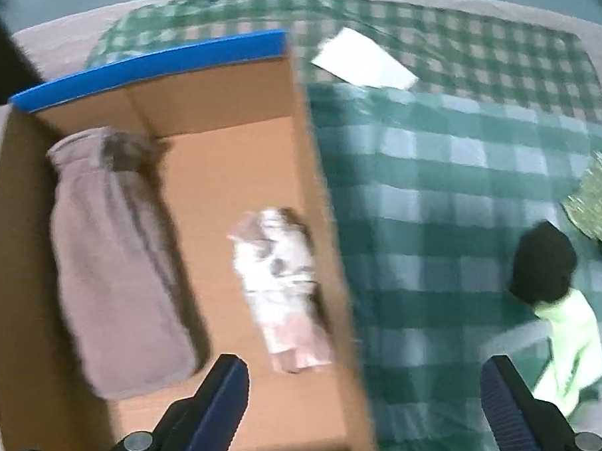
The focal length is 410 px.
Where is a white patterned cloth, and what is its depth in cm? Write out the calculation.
Pixel: (281, 289)
Edge pixels: (264, 209), (294, 373)
Size in the image = sqrt((294 - 264)**2 + (373 - 209)**2) = 167 px
Actual size ~ 11.6 cm
Distance = focal length * actual size / size in the image = 410 * 11.6 / 167 = 28.5 cm
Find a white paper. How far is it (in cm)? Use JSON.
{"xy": [364, 58], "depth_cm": 76.0}
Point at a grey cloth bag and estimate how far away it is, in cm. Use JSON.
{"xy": [119, 263], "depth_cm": 26.6}
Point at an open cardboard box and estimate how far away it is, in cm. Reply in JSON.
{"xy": [337, 270], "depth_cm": 20.7}
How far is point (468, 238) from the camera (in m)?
0.344
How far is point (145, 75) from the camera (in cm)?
24.4
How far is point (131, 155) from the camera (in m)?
0.281
